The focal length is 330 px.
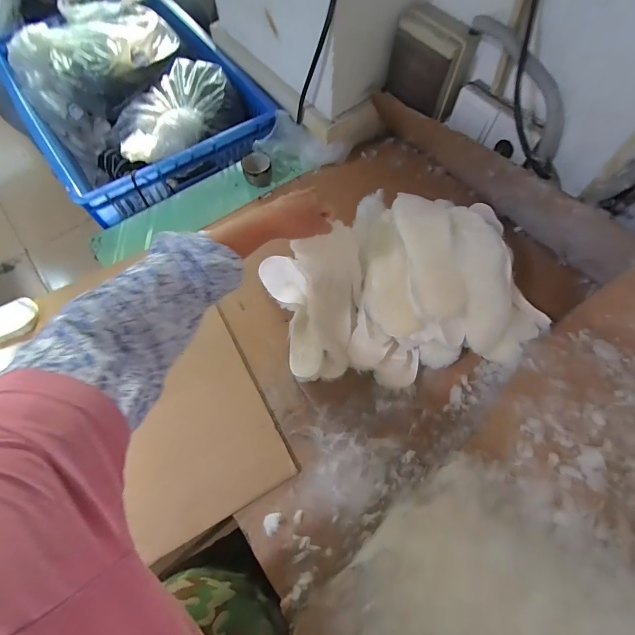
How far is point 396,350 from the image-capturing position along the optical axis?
542 mm

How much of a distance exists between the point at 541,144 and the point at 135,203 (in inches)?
31.30

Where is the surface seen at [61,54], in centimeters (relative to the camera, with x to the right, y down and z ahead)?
(-60.9, -62.5, 79.0)

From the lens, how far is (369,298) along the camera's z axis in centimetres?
52.2

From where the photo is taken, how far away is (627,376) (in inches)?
19.95

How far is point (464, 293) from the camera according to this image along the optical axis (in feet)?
1.667

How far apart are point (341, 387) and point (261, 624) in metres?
0.312

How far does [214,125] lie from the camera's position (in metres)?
0.775

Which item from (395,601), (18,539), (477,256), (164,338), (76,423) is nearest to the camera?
(18,539)

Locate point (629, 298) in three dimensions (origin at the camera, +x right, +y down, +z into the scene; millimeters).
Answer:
(463, -28, 494)

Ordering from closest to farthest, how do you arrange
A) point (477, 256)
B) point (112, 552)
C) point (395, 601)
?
point (112, 552), point (395, 601), point (477, 256)

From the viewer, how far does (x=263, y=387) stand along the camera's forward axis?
1.822 ft

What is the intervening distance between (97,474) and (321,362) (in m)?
0.366

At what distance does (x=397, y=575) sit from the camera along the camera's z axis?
41.1 cm

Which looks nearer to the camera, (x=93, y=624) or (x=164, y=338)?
(x=93, y=624)

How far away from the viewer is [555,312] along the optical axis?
24.63 inches

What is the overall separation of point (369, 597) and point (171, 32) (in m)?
1.264

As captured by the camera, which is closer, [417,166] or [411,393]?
[411,393]

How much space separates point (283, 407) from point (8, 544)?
0.405m

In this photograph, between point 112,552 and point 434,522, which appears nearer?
point 112,552

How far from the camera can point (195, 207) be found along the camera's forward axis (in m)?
0.735

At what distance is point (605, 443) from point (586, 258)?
0.332 m

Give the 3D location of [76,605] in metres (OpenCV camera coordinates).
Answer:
(-0.112, 0.133, 0.154)
